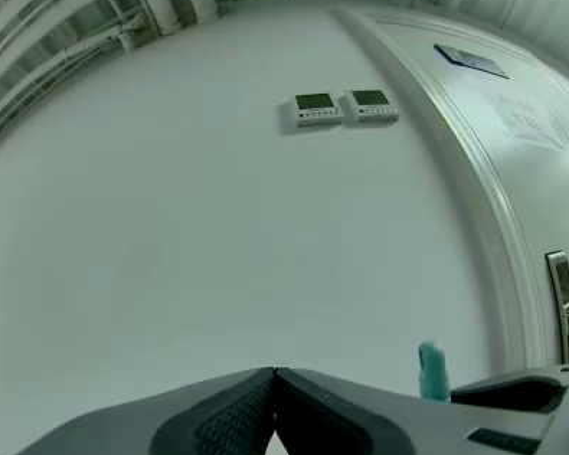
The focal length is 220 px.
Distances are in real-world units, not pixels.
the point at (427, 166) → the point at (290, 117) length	26.3 centimetres
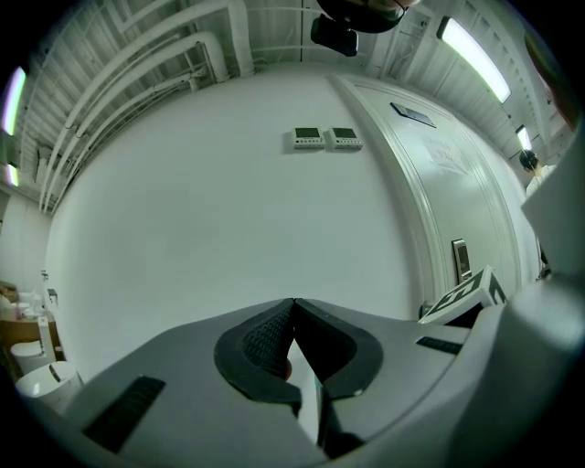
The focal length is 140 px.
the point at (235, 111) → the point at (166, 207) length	43.9 centimetres
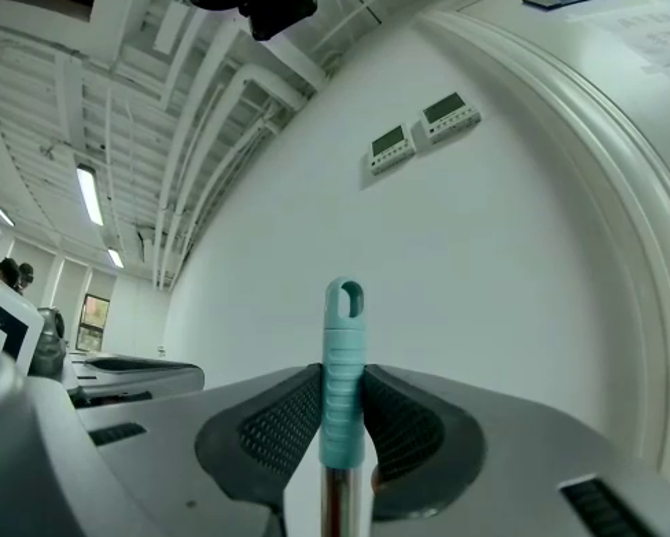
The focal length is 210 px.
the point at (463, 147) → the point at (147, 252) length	444.2 centimetres
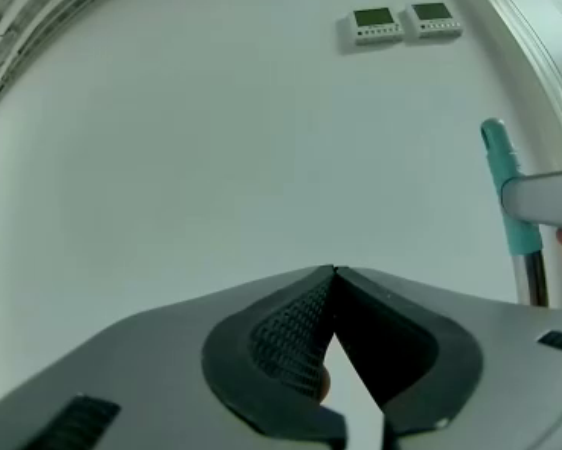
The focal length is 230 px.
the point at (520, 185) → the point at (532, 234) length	3.4 centimetres
